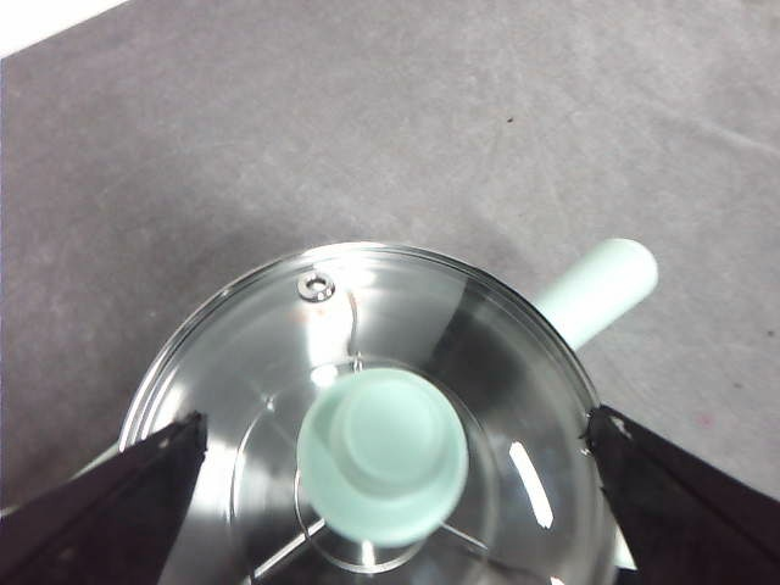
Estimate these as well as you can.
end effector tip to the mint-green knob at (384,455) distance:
2.0 cm.
